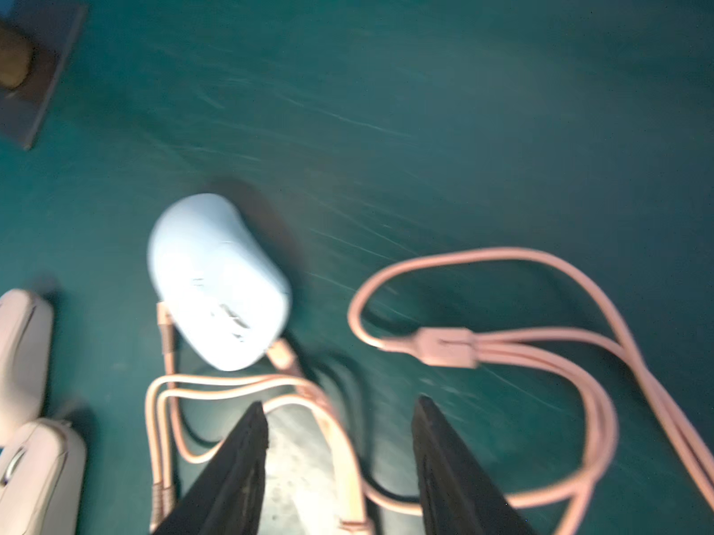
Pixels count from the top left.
Operator: What's the z-distance of pixel (547,337) from the camera?
a. 8.1 inches
b. 5.5 inches
c. 3.7 inches
d. 2.5 inches
Robot: b
Operator: Now determine: pixel (543,413) or pixel (257,370), which is farther from the camera?
a. pixel (257,370)
b. pixel (543,413)
Robot: a
Operator: Depth ordering question: pixel (40,262) in front of pixel (576,234) relative to the camera?
a. Yes
b. No
Robot: b
